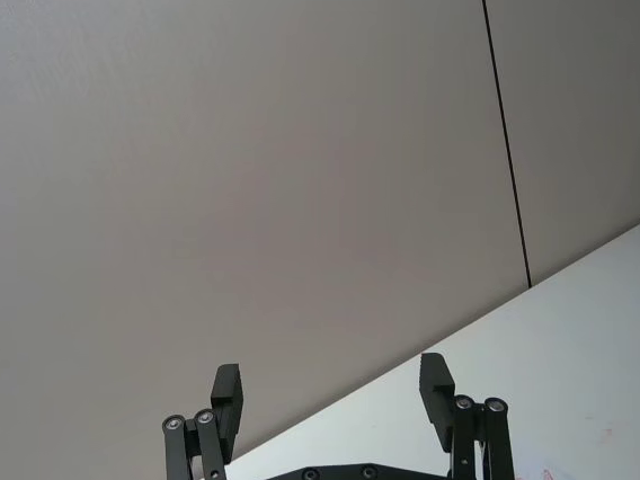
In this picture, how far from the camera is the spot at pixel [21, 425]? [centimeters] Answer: 34.7 centimeters
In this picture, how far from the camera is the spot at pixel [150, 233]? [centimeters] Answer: 36.5 centimeters
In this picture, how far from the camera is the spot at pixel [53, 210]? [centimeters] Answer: 32.9 centimeters
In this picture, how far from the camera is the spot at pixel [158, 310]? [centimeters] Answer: 38.0 centimeters
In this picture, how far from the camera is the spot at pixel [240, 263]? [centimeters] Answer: 40.7 centimeters
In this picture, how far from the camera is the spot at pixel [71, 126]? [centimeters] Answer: 32.4 centimeters
